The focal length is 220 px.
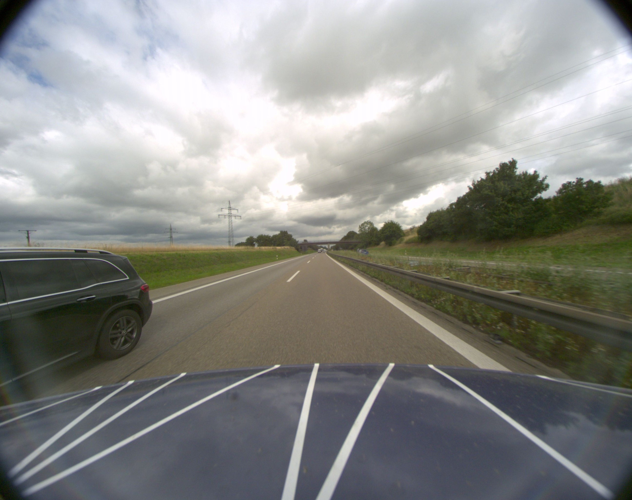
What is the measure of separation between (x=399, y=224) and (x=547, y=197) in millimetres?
44633

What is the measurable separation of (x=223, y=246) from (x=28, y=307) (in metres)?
33.8

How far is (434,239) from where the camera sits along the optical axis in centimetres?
4391

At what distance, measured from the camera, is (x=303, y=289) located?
966cm

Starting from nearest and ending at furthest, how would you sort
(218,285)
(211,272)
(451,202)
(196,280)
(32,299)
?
(32,299) < (218,285) < (196,280) < (211,272) < (451,202)

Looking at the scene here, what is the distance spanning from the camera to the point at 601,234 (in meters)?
16.8

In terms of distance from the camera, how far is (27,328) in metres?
2.32

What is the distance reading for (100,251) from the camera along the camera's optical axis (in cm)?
1466

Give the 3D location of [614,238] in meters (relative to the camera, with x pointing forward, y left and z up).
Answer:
(15.68, -21.01, 1.01)

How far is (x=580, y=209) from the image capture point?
18.8 m

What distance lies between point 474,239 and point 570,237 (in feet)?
40.9

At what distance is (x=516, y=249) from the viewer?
22301mm

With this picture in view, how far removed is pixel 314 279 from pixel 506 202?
920 inches

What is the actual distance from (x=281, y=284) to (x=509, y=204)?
25498 mm

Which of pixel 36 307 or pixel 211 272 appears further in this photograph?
pixel 211 272

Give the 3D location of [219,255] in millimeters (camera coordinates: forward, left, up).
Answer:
(25807, 11388, -357)

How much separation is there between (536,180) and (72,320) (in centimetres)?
3329

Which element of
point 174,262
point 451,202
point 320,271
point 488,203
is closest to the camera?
point 320,271

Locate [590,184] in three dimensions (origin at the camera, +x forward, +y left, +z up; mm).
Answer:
(18679, -23019, 5731)

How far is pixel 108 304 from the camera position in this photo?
328 cm

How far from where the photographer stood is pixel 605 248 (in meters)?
15.4

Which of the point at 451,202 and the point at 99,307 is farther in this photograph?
the point at 451,202

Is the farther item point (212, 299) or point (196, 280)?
point (196, 280)
